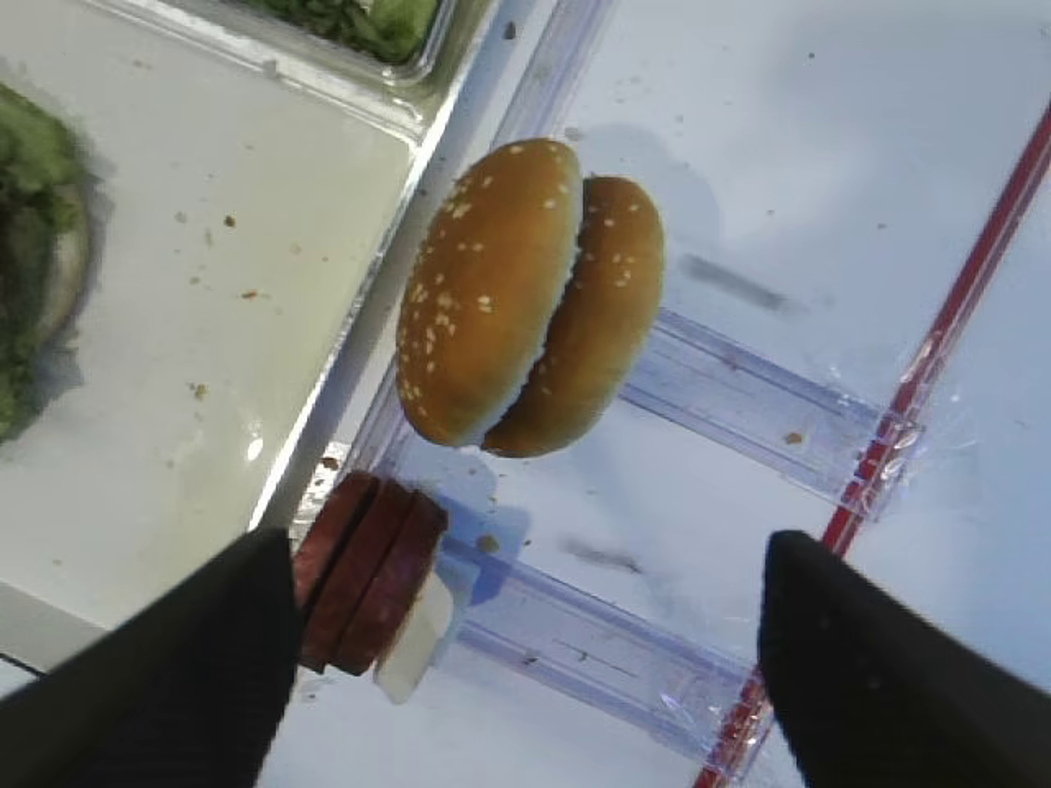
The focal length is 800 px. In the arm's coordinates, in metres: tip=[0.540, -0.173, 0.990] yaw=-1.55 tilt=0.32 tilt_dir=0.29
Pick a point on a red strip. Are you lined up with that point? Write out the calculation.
Red strip: pixel (866, 488)
Spot straight below the gripper: (557, 459)
Error right in the picture ≈ 0.111 m
Error up in the picture ≈ -0.022 m
Picture right, in the arm's axes = (cos(yaw), sin(yaw)) = (cos(-1.55), sin(-1.55)) = (0.021, -1.000)
Picture up, in the arm's axes = (-sin(yaw), cos(yaw)) = (1.000, 0.021)
Move = error right · picture right + error up · picture up = 0.111 · (0.021, -1.000) + (-0.022) · (1.000, 0.021) = (-0.020, -0.111) m
Goal = tip + move = (0.540, -0.173) + (-0.020, -0.111) = (0.520, -0.284) m
Length of the move = √((-0.020)² + (-0.111)²) = 0.113 m
Lined up (within 0.02 m)? 0.113 ≥ 0.02, so no
